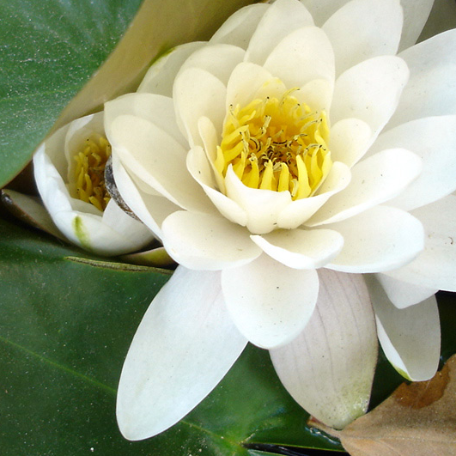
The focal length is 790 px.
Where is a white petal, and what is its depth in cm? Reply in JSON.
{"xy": [175, 354], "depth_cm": 18.0}
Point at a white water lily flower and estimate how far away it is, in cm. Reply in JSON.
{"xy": [325, 189], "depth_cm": 18.0}
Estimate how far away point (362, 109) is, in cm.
17.6
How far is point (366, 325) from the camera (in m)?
0.192
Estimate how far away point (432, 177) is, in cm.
16.7
